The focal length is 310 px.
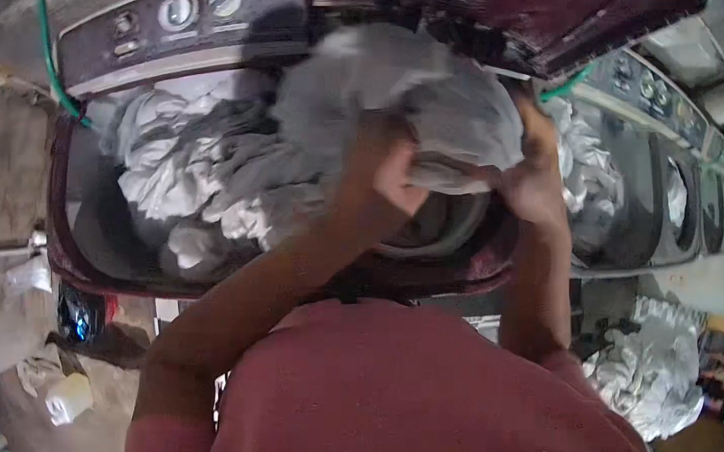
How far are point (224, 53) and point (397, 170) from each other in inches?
13.65

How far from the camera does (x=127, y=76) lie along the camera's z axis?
364 mm

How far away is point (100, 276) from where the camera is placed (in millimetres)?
416

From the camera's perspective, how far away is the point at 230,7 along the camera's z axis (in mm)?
331

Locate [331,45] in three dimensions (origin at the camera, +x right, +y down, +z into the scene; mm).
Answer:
(-25, -169, 253)

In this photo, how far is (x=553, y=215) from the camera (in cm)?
22.9

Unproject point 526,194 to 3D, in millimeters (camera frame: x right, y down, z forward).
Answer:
(126, -24, 212)

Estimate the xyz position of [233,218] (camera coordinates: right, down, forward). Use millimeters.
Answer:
(-214, -13, 486)

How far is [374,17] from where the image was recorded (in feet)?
1.13

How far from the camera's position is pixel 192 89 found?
0.53 m

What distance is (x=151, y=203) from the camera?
0.49 m

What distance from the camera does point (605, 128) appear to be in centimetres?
66.1

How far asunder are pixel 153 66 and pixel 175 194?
0.23 m

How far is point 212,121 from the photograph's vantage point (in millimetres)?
549
